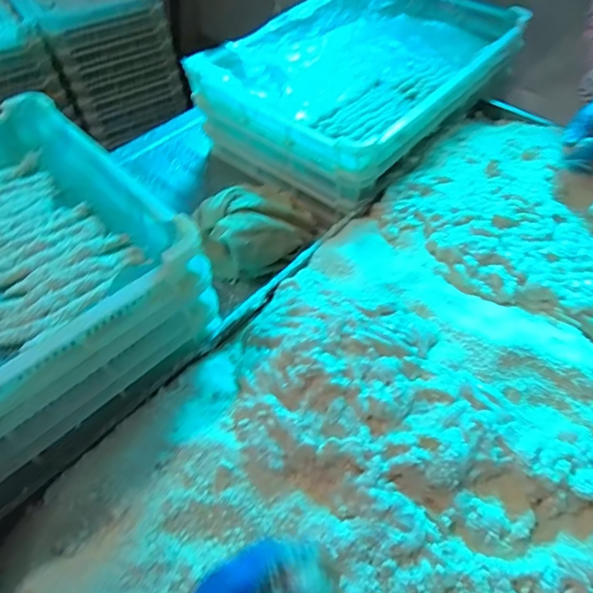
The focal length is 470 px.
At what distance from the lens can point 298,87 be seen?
33.50 inches

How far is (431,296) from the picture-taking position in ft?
1.959

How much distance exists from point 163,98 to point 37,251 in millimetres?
1604

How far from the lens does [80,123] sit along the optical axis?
176.7 cm

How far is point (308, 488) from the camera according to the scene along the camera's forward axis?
1.652ft

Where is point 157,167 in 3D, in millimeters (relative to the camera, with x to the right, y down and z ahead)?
(-274, -257, 935)

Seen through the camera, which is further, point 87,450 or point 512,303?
point 512,303

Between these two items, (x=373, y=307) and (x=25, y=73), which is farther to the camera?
(x=25, y=73)

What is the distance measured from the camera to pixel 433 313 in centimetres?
57.7

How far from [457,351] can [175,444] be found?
33.1 cm

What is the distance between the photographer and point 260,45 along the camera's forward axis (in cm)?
87.4

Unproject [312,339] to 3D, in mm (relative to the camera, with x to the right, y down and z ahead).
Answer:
(19, 48, 543)

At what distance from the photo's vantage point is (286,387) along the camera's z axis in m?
0.528

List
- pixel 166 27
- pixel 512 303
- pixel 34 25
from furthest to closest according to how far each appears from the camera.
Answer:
1. pixel 166 27
2. pixel 34 25
3. pixel 512 303

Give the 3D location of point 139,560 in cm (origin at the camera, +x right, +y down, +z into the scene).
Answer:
(-15.0, 25.3, 47.6)

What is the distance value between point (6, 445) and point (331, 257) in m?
0.422

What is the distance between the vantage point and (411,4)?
1.011 m

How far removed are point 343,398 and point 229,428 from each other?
133mm

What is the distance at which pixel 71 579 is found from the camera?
1.527 ft

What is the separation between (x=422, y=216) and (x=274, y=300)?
256 mm

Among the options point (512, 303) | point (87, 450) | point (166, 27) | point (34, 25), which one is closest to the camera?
point (87, 450)

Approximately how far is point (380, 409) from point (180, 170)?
25.50 inches

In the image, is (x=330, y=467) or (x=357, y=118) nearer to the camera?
(x=330, y=467)
